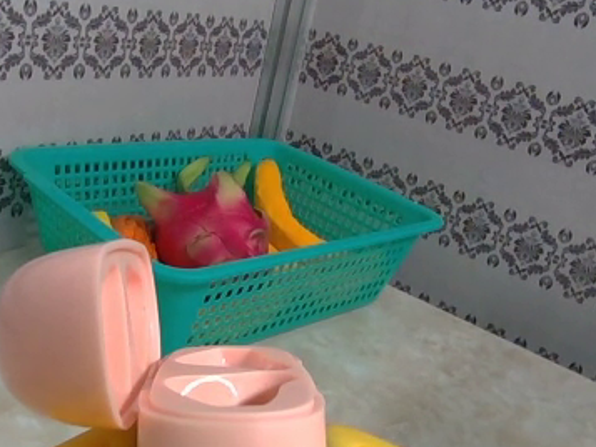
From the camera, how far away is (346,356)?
58.3 cm

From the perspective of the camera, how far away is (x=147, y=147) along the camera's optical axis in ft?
2.192

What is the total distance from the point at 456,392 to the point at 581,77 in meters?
0.344

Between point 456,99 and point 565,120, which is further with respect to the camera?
point 456,99

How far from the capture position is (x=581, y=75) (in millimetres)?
684

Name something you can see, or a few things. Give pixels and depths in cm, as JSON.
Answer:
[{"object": "open pink charging case", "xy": [227, 444], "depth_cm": 6.4}]

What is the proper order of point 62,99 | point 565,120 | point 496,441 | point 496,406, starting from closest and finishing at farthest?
point 496,441 < point 496,406 < point 62,99 < point 565,120

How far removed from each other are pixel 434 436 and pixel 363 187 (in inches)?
11.49

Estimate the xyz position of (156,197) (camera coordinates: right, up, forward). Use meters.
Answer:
(-0.128, 0.023, 0.581)

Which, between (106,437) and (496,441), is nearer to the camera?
(106,437)

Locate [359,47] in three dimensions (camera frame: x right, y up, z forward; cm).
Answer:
(7.3, 21.3, 80.5)

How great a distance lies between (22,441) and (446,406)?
33.1 centimetres

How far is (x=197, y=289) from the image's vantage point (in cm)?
44.7

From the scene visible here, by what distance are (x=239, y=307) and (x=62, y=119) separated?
267mm

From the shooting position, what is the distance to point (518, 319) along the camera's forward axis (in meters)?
0.763

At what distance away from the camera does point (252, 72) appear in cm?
83.8

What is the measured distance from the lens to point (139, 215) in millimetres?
675

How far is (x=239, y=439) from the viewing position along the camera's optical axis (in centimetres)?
6.4
